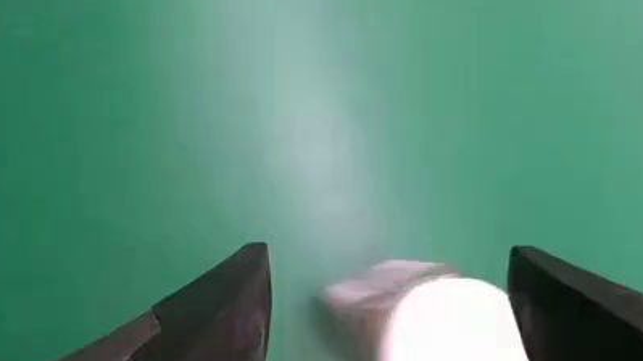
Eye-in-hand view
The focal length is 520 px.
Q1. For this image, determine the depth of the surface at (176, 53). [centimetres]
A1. 26

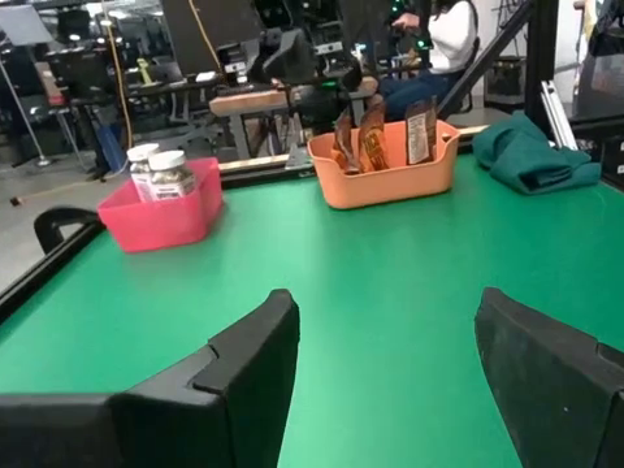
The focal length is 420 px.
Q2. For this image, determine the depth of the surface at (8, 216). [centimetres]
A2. 400

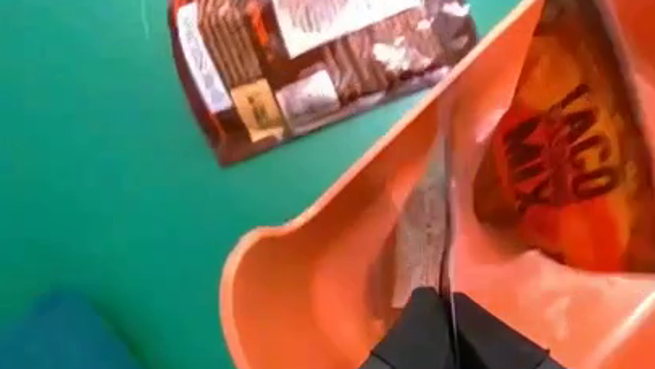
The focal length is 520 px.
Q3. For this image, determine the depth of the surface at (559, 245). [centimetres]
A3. 16

